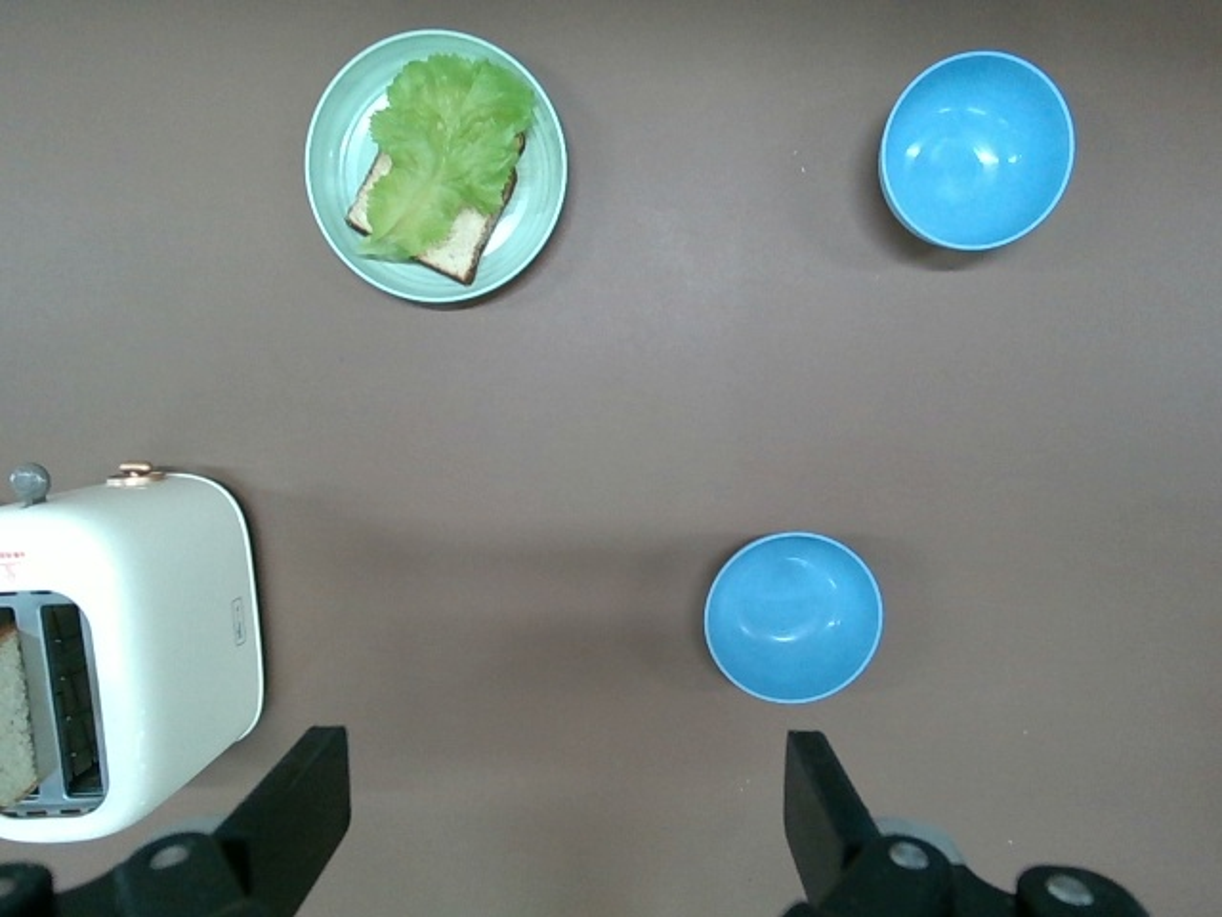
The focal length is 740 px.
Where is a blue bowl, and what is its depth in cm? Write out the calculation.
Position in the image: (978, 134)
Edge pixels: (976, 52), (976, 249)
Apparent size = 249 - 52 = 197 px
Real size ≈ 13.7 cm
Distance = focal length × real size / apparent size = 740 × 13.7 / 197 = 51.5 cm
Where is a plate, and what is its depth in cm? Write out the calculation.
Position in the image: (340, 151)
Edge pixels: (306, 167), (566, 167)
Apparent size = 566 - 306 = 260 px
Real size ≈ 20.2 cm
Distance = focal length × real size / apparent size = 740 × 20.2 / 260 = 57.5 cm
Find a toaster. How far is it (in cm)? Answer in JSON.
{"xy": [128, 606], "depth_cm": 46.8}
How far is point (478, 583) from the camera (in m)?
0.619
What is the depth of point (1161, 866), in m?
0.625
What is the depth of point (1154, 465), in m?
0.587
